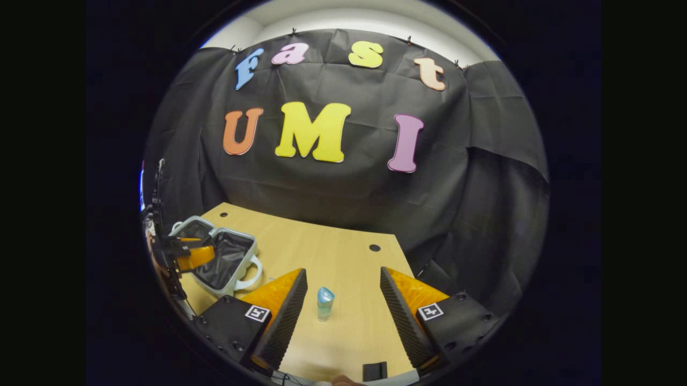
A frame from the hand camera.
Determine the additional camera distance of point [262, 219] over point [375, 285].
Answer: 0.330 m
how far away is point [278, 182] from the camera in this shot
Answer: 0.832 m
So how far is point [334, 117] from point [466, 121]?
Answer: 0.797 m
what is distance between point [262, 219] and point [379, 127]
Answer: 0.799 m
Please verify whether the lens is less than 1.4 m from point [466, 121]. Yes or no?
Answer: yes
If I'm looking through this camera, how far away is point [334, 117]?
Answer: 0.700 m
